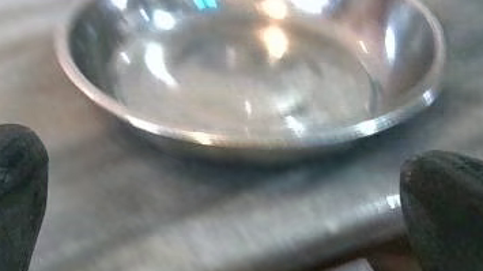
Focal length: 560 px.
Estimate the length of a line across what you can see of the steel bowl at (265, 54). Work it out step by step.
Actual span ≈ 15.4 cm
Opposite edges: (62, 66), (444, 45)
Span in the image = √((444 - 62)² + (66 - 45)²) = 383 px
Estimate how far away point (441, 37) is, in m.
0.23
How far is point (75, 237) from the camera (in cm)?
17.9
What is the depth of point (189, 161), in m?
0.20
